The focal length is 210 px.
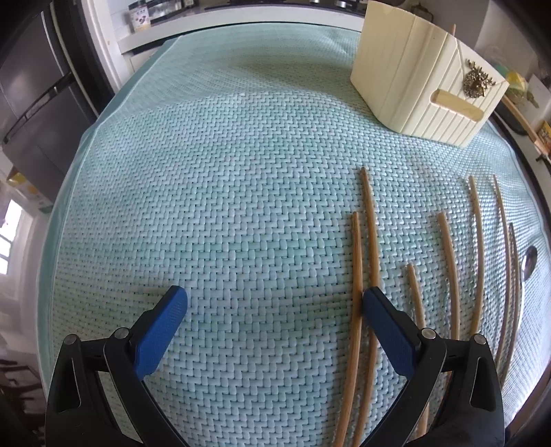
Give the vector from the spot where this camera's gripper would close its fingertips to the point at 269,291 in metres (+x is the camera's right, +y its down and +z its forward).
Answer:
(-0.002, 0.001, -0.014)

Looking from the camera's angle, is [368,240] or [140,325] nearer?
[140,325]

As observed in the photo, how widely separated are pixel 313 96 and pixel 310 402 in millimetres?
255

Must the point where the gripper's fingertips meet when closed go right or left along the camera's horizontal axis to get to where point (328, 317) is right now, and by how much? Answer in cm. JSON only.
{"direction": "right", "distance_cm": 3.1}

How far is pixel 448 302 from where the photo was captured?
10.8 centimetres

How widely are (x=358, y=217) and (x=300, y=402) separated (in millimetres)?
122

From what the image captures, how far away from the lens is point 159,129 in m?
0.171

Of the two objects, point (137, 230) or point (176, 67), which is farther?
point (176, 67)

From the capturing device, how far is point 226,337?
0.105 metres

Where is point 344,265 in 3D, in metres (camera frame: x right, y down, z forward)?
(0.043, 0.023, 0.123)

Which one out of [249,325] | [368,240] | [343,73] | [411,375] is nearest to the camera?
[411,375]

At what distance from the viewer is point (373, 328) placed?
94 millimetres

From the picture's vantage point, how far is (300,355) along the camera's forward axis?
10.1 centimetres

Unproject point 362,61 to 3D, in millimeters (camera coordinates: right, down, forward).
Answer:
(102, -192, 174)

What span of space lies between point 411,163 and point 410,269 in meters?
0.103

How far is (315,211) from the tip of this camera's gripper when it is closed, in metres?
0.054

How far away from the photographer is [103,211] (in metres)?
0.135

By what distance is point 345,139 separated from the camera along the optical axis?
0.548 feet

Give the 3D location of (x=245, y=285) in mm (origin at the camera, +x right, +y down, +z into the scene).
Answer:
(-16, 33, 118)

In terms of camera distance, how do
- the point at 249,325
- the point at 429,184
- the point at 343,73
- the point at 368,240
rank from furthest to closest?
the point at 343,73 → the point at 429,184 → the point at 368,240 → the point at 249,325

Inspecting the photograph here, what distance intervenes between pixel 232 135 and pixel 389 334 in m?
0.178

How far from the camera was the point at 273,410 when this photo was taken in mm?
86

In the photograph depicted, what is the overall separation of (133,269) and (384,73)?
0.269 metres

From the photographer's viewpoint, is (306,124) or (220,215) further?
(306,124)

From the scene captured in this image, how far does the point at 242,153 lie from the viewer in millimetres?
157

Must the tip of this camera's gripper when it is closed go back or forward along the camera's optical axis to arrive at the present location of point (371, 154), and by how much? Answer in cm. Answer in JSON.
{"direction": "forward", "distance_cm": 3.0}

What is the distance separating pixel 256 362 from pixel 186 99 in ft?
0.812
